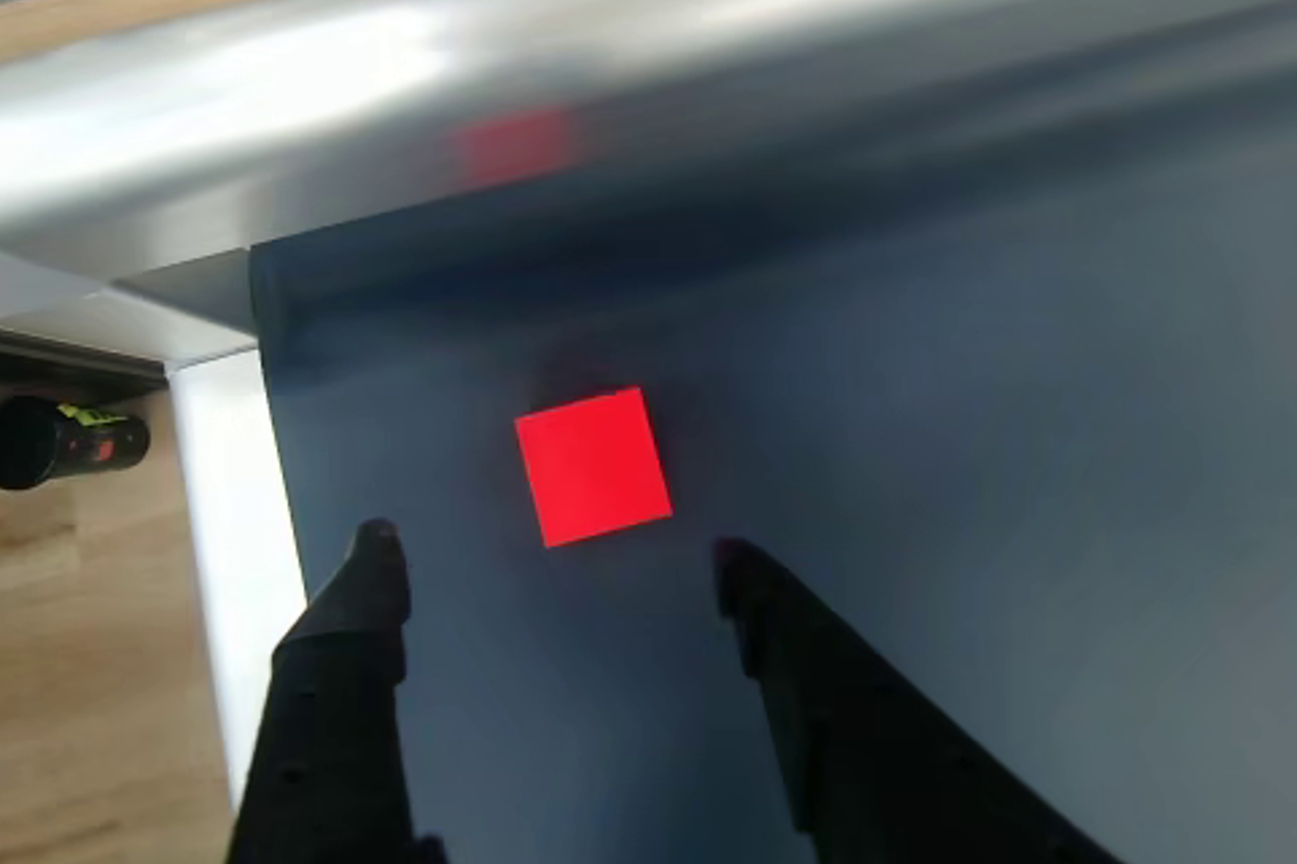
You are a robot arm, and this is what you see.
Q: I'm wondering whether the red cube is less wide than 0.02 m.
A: nope
